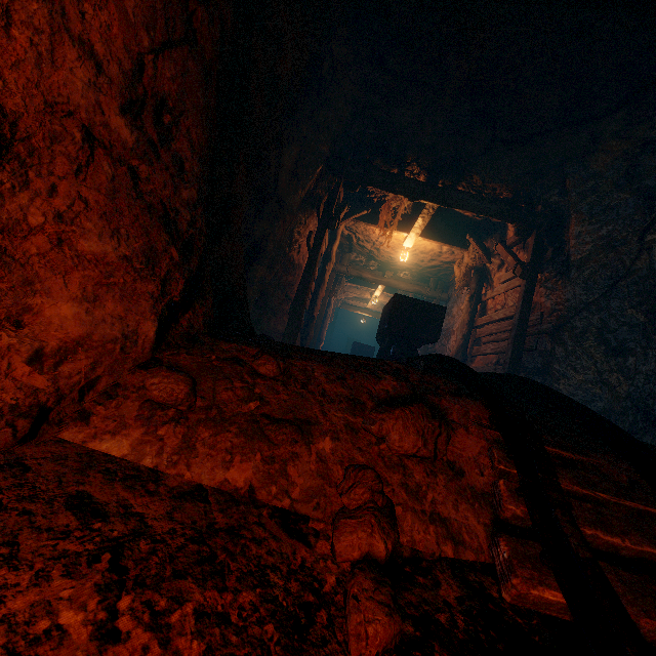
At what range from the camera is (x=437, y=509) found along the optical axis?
142cm

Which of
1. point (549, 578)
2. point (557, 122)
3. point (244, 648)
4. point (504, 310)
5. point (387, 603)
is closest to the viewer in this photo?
point (244, 648)

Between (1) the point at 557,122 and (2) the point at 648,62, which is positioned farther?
(1) the point at 557,122

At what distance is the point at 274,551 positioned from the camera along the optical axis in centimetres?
118

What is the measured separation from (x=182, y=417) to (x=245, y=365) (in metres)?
0.40

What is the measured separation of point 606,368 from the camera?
5070mm

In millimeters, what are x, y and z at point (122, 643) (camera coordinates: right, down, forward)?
(-523, 803, 835)

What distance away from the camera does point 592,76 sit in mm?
4219

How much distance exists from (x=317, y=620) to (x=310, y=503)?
415mm

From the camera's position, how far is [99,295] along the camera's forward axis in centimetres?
147

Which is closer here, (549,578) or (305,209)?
(549,578)

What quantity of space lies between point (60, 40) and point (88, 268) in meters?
0.83

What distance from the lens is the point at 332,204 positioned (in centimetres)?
662

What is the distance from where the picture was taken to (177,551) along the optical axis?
1098 millimetres

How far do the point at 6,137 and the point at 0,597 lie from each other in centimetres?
143

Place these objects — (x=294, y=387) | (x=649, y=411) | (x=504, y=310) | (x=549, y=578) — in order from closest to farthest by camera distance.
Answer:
(x=549, y=578) < (x=294, y=387) < (x=649, y=411) < (x=504, y=310)

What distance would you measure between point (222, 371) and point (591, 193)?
6.64 m

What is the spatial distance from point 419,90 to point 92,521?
21.2 feet

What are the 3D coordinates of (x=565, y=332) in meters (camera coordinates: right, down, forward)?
(4.20, 0.08, 5.80)

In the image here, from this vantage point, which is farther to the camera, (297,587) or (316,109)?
(316,109)

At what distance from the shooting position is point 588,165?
5.39 metres

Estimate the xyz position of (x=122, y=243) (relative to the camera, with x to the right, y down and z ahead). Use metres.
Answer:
(-0.95, -0.39, 1.52)

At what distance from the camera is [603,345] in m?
5.14
